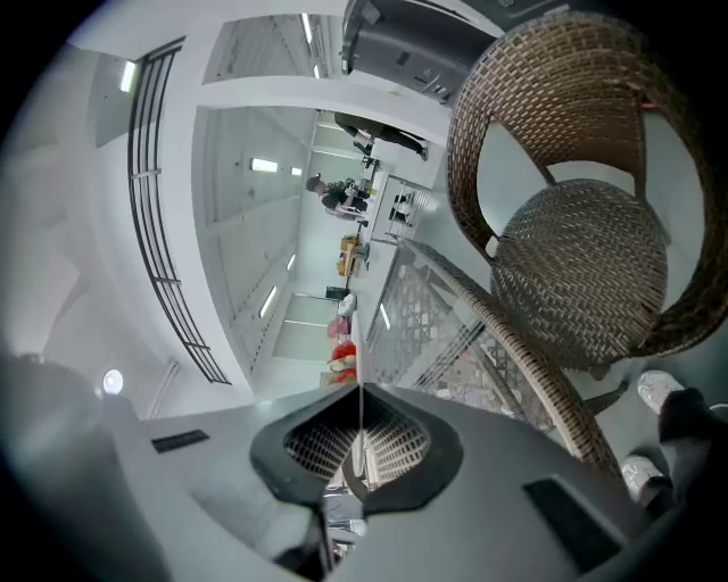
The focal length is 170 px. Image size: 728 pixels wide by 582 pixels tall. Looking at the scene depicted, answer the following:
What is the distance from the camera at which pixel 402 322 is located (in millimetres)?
400

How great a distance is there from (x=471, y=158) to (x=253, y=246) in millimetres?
3971

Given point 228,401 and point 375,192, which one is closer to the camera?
point 375,192

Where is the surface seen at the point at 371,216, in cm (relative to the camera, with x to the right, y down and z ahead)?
(5.9, -74.5, 152.9)

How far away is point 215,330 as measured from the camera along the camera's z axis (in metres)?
2.007

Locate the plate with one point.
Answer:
[361, 422]

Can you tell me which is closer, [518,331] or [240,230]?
[518,331]

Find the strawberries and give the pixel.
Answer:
(345,352)

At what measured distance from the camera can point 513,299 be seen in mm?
341

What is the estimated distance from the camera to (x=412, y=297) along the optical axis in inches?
14.67

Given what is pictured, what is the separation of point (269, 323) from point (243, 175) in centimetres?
403.4

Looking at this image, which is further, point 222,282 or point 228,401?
point 228,401

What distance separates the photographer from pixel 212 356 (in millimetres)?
2572

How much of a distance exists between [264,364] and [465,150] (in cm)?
506.5

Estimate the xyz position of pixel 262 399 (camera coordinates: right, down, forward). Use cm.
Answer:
(-235.6, 238.2, 324.9)

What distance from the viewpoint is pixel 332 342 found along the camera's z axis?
5152 millimetres

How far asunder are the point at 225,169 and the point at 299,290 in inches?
199.95

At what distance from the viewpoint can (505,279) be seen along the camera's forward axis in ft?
1.217

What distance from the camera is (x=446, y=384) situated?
0.781 ft
